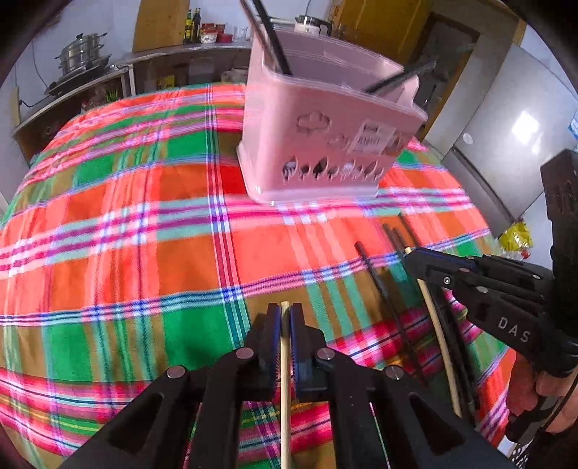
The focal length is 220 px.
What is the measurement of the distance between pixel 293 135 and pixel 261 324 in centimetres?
12.1

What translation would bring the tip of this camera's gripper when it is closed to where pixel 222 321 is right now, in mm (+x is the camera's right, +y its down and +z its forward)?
(-40, 9, 1)

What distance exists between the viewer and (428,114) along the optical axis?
8.630ft

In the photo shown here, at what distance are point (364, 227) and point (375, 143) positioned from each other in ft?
0.256

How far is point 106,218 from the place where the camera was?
5.61 inches

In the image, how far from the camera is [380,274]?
174 millimetres

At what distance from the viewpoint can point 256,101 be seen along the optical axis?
0.454 ft

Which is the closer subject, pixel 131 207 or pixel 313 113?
pixel 313 113

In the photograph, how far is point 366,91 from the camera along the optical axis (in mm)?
123

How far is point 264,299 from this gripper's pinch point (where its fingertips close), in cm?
2.0

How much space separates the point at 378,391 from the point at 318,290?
0.310 ft

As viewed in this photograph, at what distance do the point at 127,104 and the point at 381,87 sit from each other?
44.1 centimetres

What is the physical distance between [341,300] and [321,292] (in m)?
0.017

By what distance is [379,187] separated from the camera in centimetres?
23.8

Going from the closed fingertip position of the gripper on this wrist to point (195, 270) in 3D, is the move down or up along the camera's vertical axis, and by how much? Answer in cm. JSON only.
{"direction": "up", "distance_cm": 2.2}

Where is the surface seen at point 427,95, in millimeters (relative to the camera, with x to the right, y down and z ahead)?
(2362, -2632, 2455)

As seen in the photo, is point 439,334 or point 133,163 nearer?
point 439,334

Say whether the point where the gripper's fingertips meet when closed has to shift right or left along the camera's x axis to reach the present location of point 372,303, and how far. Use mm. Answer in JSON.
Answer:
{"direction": "right", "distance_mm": 66}

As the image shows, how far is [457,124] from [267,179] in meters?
3.004

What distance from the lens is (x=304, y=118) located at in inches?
4.92

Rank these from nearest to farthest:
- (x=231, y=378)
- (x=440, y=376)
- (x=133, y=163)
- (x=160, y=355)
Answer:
(x=231, y=378) → (x=160, y=355) → (x=440, y=376) → (x=133, y=163)

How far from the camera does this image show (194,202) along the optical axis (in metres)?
0.169

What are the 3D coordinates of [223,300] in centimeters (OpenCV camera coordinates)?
(-4.1, 3.1, 13.8)

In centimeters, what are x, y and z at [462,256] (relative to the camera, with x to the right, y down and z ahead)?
(21.8, 0.5, 21.1)

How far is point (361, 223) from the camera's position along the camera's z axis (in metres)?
0.198

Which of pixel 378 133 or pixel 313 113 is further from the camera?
pixel 378 133

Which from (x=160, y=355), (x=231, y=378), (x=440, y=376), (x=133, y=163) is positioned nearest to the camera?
(x=231, y=378)
